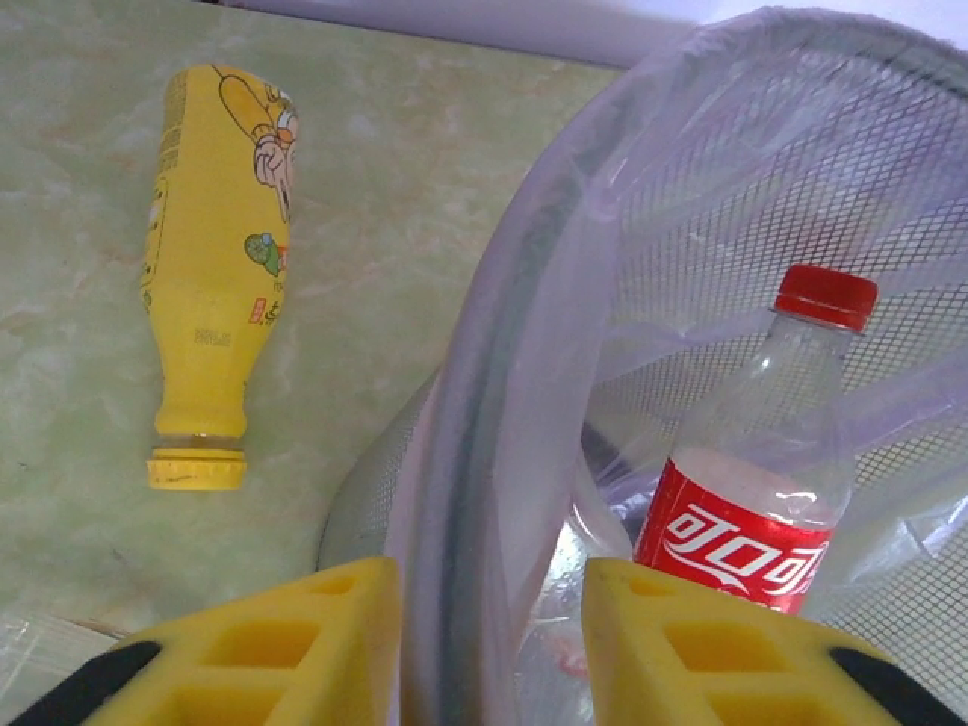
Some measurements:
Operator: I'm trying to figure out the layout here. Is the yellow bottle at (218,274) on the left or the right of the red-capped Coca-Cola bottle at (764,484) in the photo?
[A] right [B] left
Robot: [B] left
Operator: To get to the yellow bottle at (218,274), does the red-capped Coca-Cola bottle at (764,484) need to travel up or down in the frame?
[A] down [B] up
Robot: [B] up
